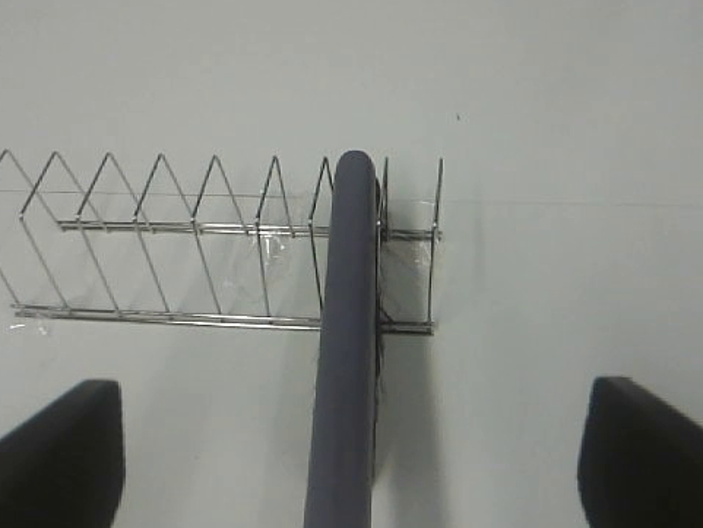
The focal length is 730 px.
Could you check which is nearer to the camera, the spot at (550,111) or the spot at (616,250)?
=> The spot at (616,250)
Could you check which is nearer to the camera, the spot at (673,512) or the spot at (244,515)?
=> The spot at (673,512)
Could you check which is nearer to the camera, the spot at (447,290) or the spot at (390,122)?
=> The spot at (447,290)
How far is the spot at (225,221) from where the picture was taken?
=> About 583 mm
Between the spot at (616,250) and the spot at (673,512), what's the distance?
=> About 481 mm
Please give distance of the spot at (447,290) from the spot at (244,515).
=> About 208 mm
